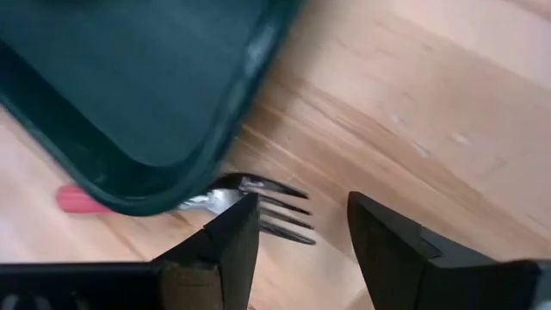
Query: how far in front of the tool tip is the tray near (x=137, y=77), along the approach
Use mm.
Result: 58mm
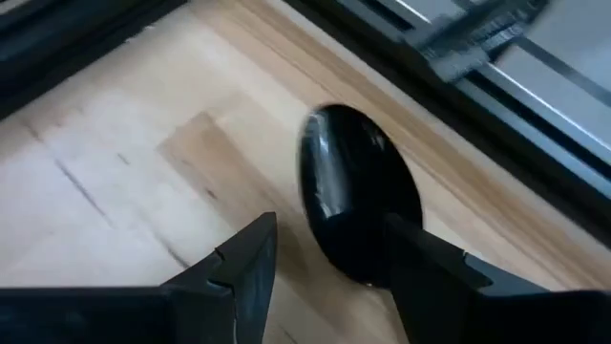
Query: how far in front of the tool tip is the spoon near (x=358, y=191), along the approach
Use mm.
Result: 10mm
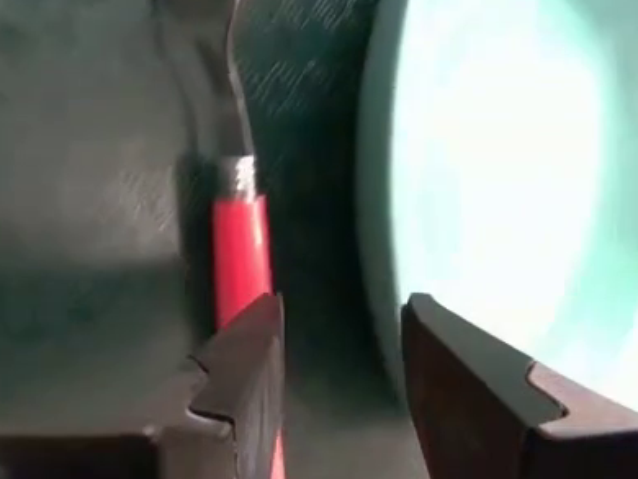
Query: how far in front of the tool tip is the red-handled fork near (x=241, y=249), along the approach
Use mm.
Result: 21mm
